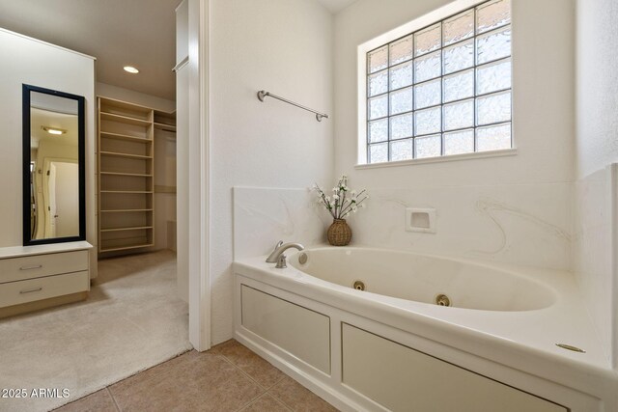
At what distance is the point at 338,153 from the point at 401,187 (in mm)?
686

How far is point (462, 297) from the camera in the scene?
138 centimetres

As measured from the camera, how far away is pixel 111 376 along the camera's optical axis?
1180 mm

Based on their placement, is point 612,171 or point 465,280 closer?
point 612,171

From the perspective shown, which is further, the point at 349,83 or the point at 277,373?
the point at 349,83

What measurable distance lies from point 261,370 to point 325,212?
1.27 m

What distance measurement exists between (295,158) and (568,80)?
159 cm

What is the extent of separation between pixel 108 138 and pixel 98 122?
1.13 ft

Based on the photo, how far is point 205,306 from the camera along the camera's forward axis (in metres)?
1.42

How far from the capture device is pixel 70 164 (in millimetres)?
2492

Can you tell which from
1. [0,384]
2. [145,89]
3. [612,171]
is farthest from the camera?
[145,89]

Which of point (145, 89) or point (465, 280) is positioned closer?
point (465, 280)

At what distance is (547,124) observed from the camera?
132 centimetres

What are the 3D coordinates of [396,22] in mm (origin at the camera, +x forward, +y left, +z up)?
(1868, -660, 1385)

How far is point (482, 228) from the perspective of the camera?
1482mm

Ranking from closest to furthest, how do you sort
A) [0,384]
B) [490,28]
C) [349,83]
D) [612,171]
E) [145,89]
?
1. [612,171]
2. [0,384]
3. [490,28]
4. [349,83]
5. [145,89]

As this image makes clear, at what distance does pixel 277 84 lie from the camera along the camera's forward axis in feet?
5.92

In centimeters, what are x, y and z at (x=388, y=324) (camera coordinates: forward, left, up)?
(85, -27, -41)

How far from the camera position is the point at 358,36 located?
6.89 ft

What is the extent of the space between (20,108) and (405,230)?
348cm

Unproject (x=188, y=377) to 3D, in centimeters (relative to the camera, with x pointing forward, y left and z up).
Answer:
(118, 57, -82)

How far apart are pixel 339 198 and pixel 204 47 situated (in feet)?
4.61

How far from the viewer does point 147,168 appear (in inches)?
161
